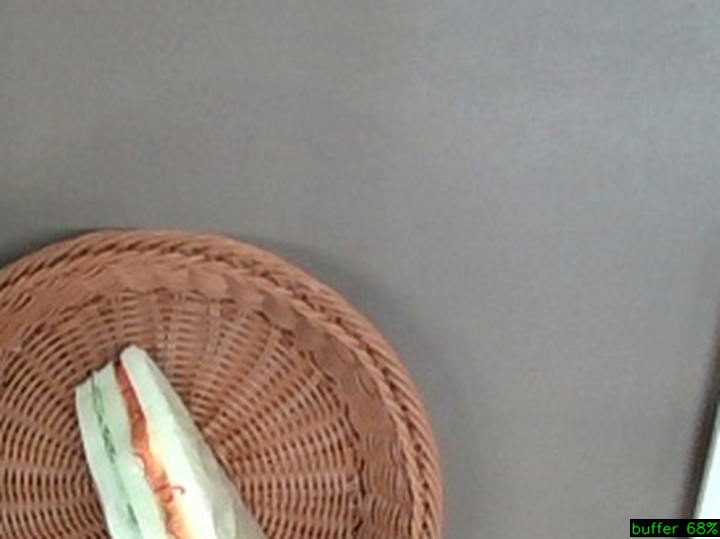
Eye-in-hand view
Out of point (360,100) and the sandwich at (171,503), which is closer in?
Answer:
Closer: the sandwich at (171,503)
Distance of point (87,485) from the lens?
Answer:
That's 0.541 m.
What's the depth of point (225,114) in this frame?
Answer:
0.536 m, roughly.
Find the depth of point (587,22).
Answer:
Estimated at 0.546 m.
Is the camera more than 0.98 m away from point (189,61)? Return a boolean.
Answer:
false
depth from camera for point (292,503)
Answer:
Somewhere near 0.557 m.
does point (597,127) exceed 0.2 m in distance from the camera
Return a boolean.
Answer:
true
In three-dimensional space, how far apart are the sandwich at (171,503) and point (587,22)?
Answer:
Just about 0.322 m.
